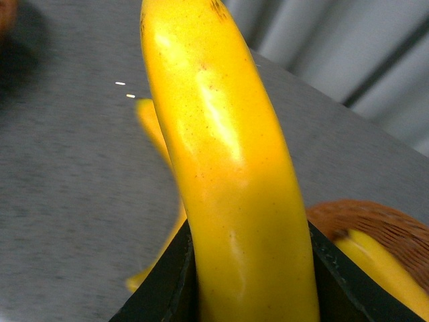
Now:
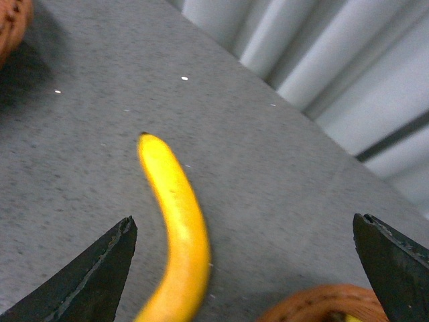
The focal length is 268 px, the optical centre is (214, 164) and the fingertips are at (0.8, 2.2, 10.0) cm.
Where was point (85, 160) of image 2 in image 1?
[90, 130]
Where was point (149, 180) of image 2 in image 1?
[153, 141]
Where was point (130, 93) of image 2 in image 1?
[120, 68]
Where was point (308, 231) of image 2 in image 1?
[307, 171]
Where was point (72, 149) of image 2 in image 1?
[76, 122]
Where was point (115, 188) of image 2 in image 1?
[122, 151]
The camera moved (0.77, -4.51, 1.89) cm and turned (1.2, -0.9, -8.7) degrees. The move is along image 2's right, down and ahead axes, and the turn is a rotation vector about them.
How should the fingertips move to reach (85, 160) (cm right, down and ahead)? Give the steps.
Match in image 1: (90, 130)
Lens distortion: small
Without the rotation = (90, 130) rotated by (-1.2, 0.9, 8.7) degrees = (101, 118)
Disparity in y = 118 - 160 = -42 px
Pixels from centre = 118 - 164 = -46 px
Depth = (focal length * move down - pixels from centre * move ahead) / disparity = (268 * (-4.51) - (-46) * 1.89) / (-42) = (-1208.68 - (-86.94)) / (-42) = -1121.74 / (-42) = 26.7 cm
Right of the camera = (x - centre x) * depth / focal length = (85 - 214) * 26.7 / 268 = -12.9 cm
Down from the camera = (y - centre y) * depth / focal length = (160 - 164) * 26.7 / 268 = -0.4 cm
From the fingertips = (right, down, depth) - fingertips = (-12.9, -0.4, 26.7) - (0.8, 2.2, 10.0) = (-13.7, -2.6, 16.7) cm
Is that point where the fingertips would close? no
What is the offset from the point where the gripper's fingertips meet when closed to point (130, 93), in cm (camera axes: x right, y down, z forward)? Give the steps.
Match in image 1: (120, 68)
Lens distortion: small
Without the rotation = (120, 68) rotated by (-1.2, 0.9, 8.7) degrees = (140, 62)
Disparity in y = 62 - 93 = -31 px
Pixels from centre = 62 - 164 = -102 px
Depth = (focal length * move down - pixels from centre * move ahead) / disparity = (268 * (-4.51) - (-102) * 1.89) / (-31) = (-1208.68 - (-192.78)) / (-31) = -1015.9 / (-31) = 32.8 cm
Right of the camera = (x - centre x) * depth / focal length = (130 - 214) * 32.8 / 268 = -10.3 cm
Down from the camera = (y - centre y) * depth / focal length = (93 - 164) * 32.8 / 268 = -8.7 cm
From the fingertips = (right, down, depth) - fingertips = (-10.3, -8.7, 32.8) - (0.8, 2.2, 10.0) = (-11.1, -10.9, 22.8) cm
Is that point where the fingertips would close? no
